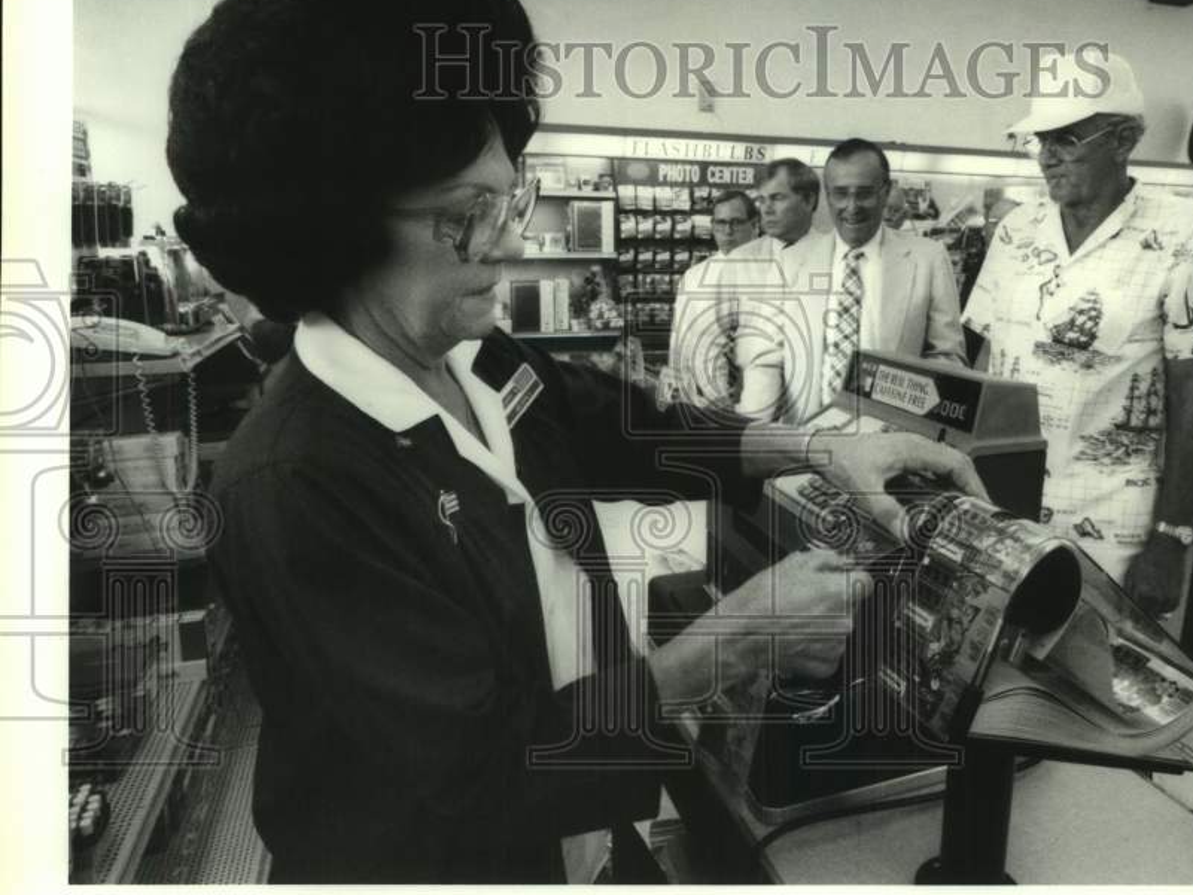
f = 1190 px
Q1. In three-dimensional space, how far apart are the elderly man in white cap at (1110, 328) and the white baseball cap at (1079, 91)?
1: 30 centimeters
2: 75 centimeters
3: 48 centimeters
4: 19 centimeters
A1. 3: 48 centimeters

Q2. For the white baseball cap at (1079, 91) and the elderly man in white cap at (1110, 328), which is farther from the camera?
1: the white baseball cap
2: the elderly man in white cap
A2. 2: the elderly man in white cap

